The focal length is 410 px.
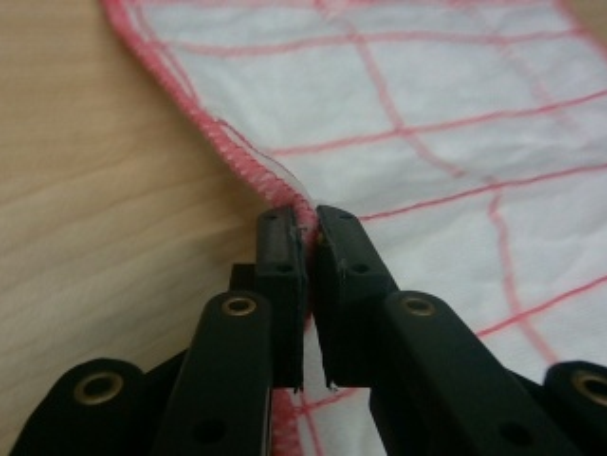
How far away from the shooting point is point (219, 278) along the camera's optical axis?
0.117 m

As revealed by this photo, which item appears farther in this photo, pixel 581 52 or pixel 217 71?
pixel 581 52

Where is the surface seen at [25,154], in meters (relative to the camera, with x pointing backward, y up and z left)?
(-0.115, 0.022, 0.083)

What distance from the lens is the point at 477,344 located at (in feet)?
0.213

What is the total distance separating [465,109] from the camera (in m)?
0.197

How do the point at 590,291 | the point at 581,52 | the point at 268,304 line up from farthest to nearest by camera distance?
the point at 581,52
the point at 590,291
the point at 268,304

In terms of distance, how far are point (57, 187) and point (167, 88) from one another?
5.2 centimetres

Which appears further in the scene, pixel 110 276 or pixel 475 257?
pixel 475 257

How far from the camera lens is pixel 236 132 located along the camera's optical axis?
0.469 ft

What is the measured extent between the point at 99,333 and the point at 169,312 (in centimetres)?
1.8

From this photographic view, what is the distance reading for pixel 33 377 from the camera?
9.0cm

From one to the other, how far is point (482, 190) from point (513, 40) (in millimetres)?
127

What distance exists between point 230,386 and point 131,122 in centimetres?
10.8

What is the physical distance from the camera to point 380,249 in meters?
0.141

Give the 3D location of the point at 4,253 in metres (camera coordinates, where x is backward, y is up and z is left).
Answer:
(-0.100, -0.007, 0.078)

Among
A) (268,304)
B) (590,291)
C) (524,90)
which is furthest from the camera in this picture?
(524,90)

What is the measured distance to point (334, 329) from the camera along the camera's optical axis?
80mm

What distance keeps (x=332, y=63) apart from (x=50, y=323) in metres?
0.149

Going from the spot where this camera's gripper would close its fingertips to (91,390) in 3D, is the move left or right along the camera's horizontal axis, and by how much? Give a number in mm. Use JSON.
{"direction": "left", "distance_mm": 30}

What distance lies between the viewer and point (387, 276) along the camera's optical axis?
79 mm

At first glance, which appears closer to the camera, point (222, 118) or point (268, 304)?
point (268, 304)

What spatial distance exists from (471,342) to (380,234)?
8.1cm

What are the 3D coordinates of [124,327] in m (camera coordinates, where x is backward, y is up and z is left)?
(-0.102, -0.026, 0.046)

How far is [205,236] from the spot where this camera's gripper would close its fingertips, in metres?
0.030

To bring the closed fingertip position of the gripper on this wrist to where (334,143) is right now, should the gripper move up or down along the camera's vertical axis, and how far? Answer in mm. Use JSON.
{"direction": "up", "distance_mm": 40}

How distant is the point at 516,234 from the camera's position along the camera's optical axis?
0.547ft

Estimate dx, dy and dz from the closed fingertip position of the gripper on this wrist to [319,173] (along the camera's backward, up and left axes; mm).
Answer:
(-35, 27, -6)
